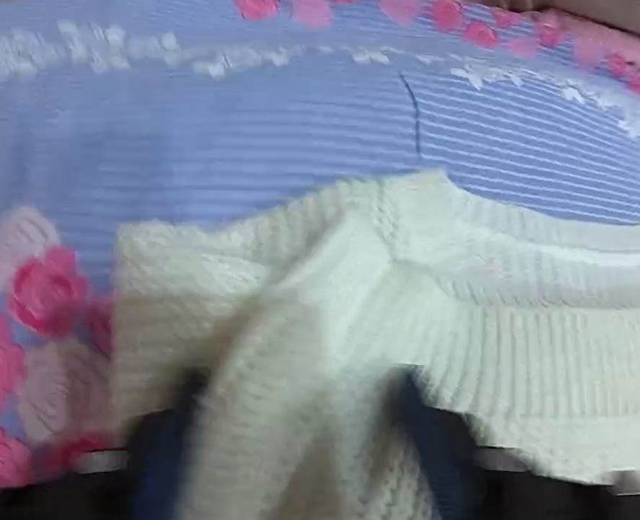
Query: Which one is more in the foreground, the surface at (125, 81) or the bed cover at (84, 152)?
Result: The bed cover at (84, 152)
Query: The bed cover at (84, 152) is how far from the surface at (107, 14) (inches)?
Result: 4.9 inches
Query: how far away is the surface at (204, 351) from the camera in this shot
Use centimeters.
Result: 11.3 centimeters
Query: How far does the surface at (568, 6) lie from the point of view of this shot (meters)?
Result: 0.309 meters
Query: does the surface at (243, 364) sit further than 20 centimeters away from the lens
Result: No
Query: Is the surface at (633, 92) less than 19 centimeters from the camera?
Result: No
